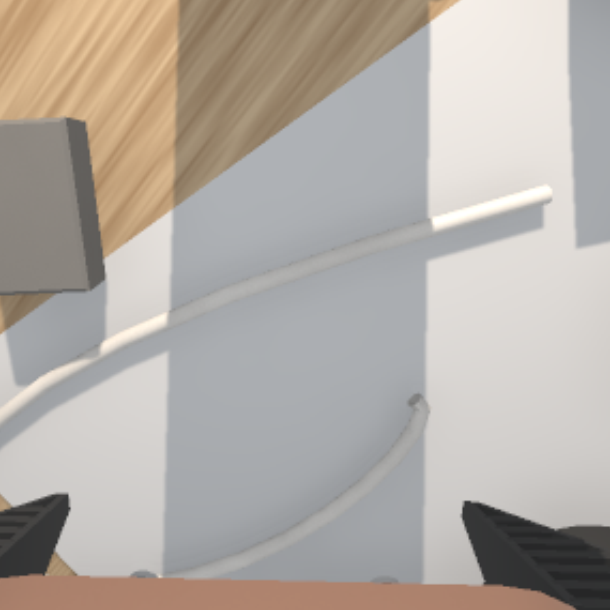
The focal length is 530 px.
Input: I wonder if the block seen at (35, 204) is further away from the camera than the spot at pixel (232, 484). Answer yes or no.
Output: No
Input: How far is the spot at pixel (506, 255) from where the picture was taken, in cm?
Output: Around 20.2 cm
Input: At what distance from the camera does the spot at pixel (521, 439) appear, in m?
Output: Around 0.222 m
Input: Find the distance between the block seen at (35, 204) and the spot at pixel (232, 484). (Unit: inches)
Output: Around 5.2 in
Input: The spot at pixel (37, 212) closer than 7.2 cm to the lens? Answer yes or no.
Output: No
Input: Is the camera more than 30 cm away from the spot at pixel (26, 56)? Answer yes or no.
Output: No
